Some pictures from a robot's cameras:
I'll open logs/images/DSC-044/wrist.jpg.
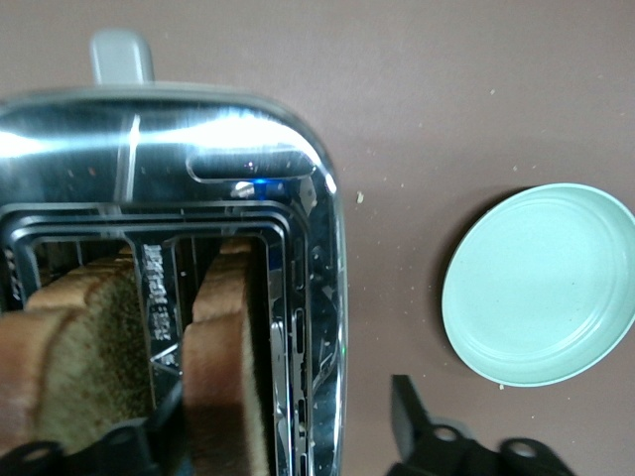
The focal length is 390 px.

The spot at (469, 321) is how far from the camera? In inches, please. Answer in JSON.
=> {"value_in": 14.6}
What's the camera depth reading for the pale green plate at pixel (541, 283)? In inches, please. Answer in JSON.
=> {"value_in": 14.5}
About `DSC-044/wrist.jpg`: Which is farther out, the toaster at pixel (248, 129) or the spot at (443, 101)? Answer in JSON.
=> {"value": "spot at (443, 101)"}
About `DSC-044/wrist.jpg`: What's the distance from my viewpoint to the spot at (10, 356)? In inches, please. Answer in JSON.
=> {"value_in": 5.0}
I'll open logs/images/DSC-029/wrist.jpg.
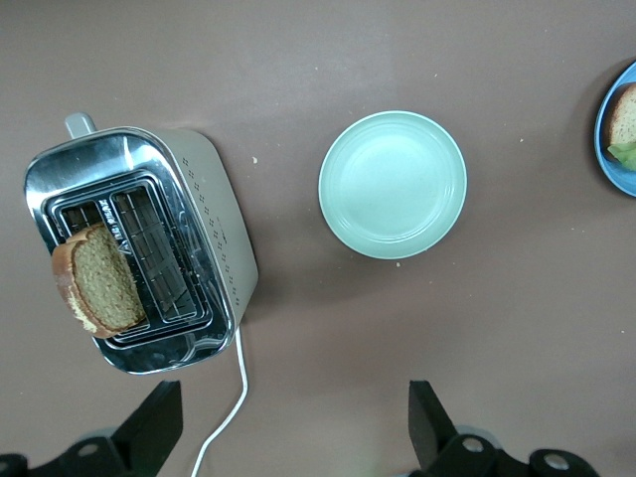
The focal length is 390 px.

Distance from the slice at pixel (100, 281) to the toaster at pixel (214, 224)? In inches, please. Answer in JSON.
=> {"value_in": 4.7}
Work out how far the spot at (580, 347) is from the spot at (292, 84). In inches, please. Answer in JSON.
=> {"value_in": 23.4}
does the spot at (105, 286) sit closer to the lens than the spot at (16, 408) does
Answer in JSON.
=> {"value": true}
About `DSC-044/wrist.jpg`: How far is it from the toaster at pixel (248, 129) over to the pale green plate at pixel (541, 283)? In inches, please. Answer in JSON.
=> {"value_in": 13.4}
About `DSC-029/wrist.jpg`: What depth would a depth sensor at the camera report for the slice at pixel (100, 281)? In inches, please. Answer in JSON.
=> {"value_in": 14.3}
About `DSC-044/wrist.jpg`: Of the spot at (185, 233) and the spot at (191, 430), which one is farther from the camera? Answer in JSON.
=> {"value": "spot at (185, 233)"}
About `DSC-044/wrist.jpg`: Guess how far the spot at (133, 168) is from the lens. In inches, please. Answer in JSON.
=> {"value_in": 5.5}
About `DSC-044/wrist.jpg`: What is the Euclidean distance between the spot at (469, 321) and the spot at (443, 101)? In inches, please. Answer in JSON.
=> {"value_in": 8.1}
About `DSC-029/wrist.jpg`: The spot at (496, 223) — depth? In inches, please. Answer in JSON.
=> {"value_in": 21.8}
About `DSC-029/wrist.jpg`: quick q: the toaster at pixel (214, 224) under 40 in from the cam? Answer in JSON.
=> {"value": true}
